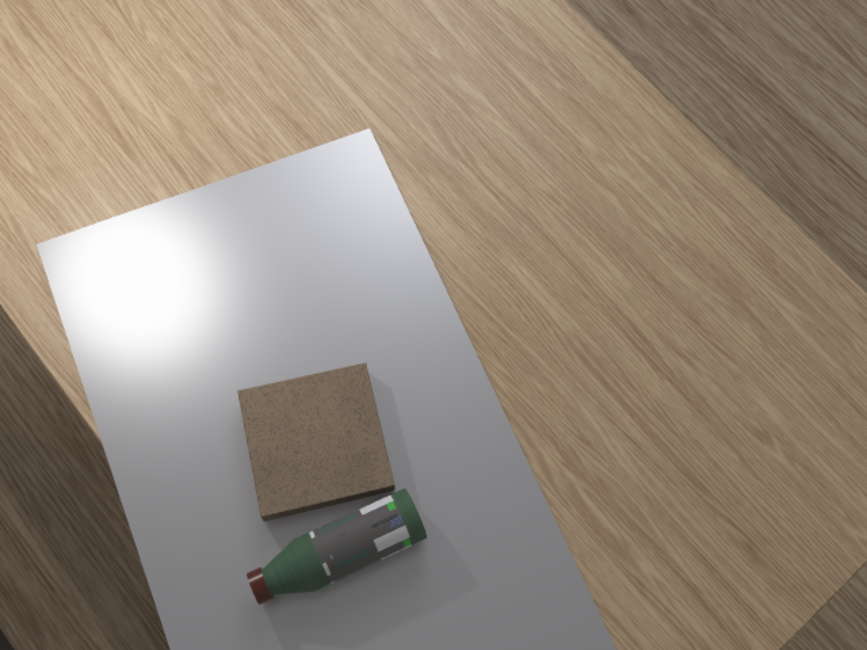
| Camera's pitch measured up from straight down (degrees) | 20 deg |
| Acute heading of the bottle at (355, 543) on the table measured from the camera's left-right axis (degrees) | 25 deg |
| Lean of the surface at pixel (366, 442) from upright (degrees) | 90 deg |
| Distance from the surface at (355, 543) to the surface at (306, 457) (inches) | 4 inches |
